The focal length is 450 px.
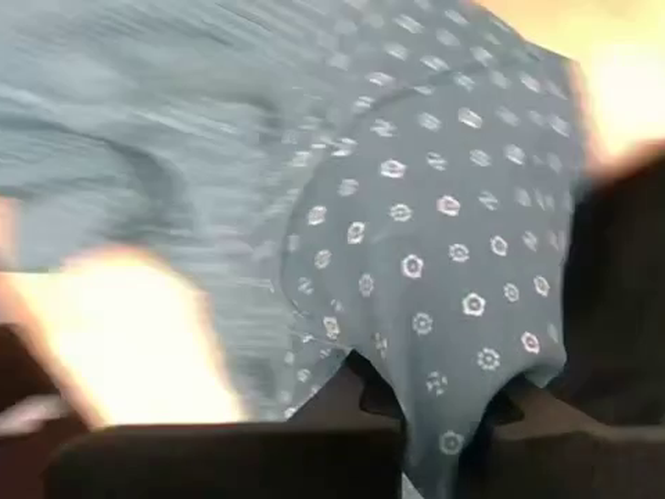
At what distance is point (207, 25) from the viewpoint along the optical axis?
0.744 ft

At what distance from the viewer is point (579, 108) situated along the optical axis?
0.191m

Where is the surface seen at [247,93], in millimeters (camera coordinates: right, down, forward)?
(-42, -77, 227)

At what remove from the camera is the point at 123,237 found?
272mm

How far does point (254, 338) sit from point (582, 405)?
171 mm

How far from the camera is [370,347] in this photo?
0.275ft

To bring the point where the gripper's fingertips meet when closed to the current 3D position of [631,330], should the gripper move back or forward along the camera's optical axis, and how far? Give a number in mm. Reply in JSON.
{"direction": "forward", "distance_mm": 65}

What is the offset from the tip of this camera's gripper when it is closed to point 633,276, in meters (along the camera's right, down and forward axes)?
(0.102, -0.008, 0.064)

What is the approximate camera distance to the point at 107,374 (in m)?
0.326

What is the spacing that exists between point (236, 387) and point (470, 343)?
9.25 inches

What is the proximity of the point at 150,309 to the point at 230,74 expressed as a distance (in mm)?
161

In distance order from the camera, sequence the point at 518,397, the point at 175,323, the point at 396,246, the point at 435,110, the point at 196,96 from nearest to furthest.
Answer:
1. the point at 518,397
2. the point at 396,246
3. the point at 435,110
4. the point at 196,96
5. the point at 175,323

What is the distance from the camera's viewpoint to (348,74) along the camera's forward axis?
0.193m

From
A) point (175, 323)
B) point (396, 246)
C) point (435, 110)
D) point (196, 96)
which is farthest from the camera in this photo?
point (175, 323)

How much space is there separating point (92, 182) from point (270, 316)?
0.124 meters

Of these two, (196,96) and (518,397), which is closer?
(518,397)

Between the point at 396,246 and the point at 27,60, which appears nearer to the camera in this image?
the point at 396,246

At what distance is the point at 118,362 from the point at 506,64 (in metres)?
0.302

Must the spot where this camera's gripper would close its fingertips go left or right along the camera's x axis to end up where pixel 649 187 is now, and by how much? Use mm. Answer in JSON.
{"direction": "right", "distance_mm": 112}

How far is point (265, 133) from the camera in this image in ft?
0.736

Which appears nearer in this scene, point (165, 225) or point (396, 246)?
point (396, 246)

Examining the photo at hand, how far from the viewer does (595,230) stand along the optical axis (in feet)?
0.600

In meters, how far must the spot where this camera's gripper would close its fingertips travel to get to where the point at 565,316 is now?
0.111

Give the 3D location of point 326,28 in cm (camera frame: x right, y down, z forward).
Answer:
(-0.3, -10.0, 20.5)

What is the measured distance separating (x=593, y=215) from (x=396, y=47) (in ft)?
0.364

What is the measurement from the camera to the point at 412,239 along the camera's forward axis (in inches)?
4.01

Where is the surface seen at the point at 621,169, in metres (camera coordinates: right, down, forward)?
(0.130, -0.036, 0.191)
